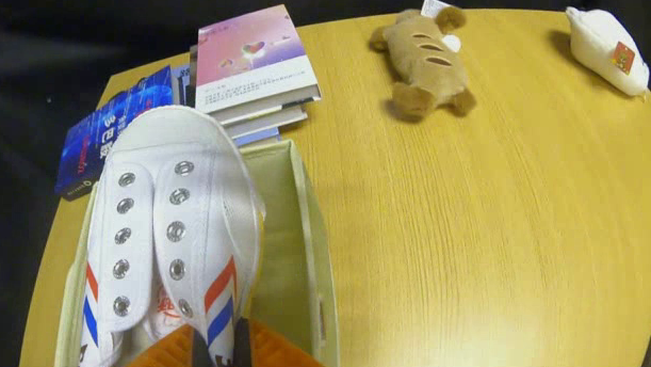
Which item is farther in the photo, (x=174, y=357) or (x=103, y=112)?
(x=103, y=112)

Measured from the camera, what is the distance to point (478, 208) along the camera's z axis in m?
0.393

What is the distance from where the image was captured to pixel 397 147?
45.9cm

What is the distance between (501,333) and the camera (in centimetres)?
30.7

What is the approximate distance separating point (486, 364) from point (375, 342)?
0.130m

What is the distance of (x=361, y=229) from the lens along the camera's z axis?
0.403m

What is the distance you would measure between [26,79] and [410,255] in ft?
3.294

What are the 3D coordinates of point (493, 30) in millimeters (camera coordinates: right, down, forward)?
(361, -333, 577)

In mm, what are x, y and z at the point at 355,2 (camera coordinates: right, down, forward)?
(90, -427, 647)

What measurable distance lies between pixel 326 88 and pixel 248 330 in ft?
1.597

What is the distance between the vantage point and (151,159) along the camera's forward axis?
15.7 centimetres

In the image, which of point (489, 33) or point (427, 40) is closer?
point (427, 40)

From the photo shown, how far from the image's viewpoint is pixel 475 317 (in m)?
0.324

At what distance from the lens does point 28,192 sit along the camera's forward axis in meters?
0.724

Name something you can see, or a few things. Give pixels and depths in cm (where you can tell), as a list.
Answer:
- wooden bench (493, 255): 35.8 cm
- open box (304, 234)
- white shoe (168, 229): 13.6 cm
- brown soft toy (423, 65): 44.9 cm

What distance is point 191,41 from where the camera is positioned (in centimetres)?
69.5

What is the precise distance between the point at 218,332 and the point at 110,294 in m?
0.049

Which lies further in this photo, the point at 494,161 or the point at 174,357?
the point at 494,161
